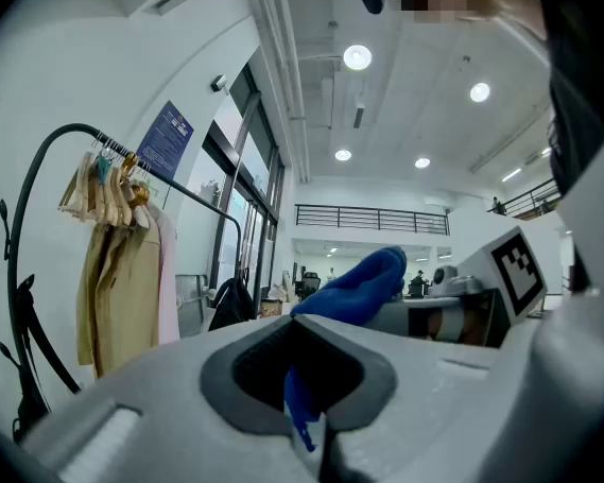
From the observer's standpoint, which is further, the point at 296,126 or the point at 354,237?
the point at 354,237

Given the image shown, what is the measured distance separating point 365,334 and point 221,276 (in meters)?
2.292

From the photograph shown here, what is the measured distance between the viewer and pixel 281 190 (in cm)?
476.4

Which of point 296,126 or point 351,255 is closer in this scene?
point 296,126

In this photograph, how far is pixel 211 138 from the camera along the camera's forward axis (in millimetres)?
1429

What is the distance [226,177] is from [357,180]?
515.8 cm

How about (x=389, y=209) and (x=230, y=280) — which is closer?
(x=230, y=280)

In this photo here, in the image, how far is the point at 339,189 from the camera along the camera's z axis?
18.824 feet

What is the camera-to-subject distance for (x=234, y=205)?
2279 mm

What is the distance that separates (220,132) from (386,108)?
4.007 m

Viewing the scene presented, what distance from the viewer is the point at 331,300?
10.7 cm

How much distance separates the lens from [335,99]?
9.913 ft

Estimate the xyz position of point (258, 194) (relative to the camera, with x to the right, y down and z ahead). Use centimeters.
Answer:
(-82.0, -88.8, 289.8)

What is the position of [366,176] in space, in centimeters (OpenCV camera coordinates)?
(250.9, -248.8, 572.3)

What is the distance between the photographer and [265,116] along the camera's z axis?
2972 mm

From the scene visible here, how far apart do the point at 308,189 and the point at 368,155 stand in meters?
2.427

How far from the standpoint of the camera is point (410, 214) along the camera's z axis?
209.71 inches
